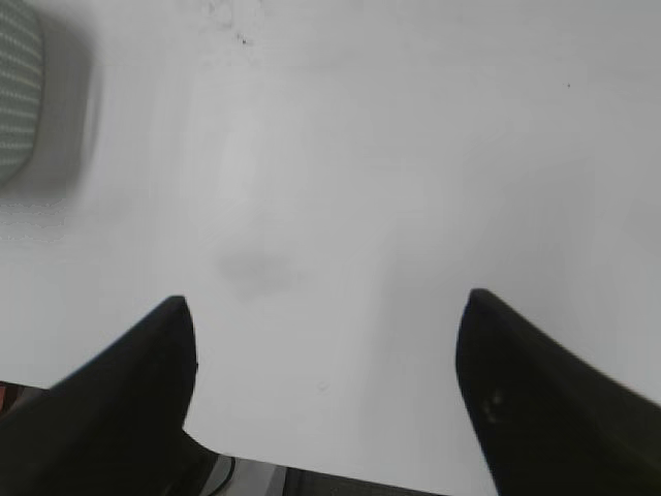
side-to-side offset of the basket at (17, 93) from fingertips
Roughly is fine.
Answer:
left by 20 centimetres
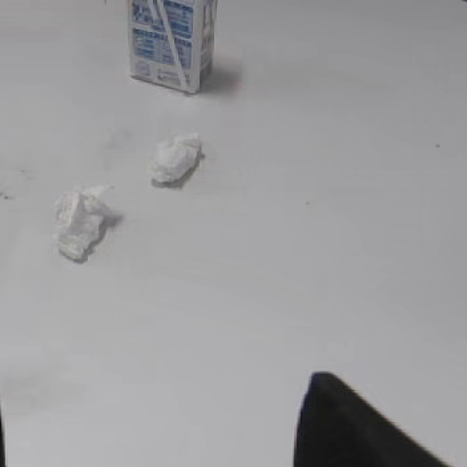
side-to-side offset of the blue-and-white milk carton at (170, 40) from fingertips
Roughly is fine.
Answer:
right by 2 centimetres
